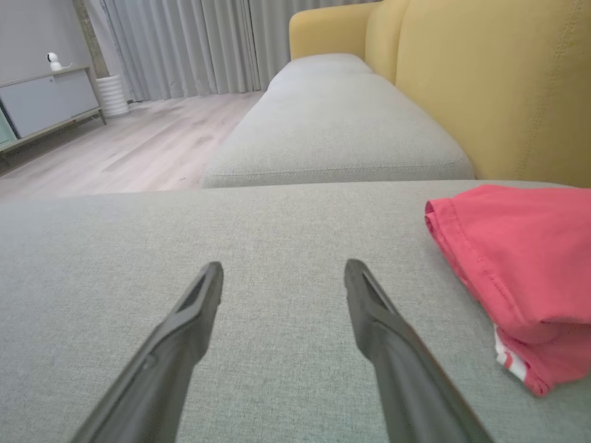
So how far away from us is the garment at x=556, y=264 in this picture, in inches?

7.5

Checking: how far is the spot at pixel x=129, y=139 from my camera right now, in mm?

2264

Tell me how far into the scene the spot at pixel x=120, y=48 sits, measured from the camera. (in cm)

348.6

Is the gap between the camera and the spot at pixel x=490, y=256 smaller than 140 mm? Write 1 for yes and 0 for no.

0

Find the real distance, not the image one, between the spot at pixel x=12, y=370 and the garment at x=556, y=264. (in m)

0.381

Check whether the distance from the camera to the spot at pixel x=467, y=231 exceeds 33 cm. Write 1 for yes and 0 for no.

0

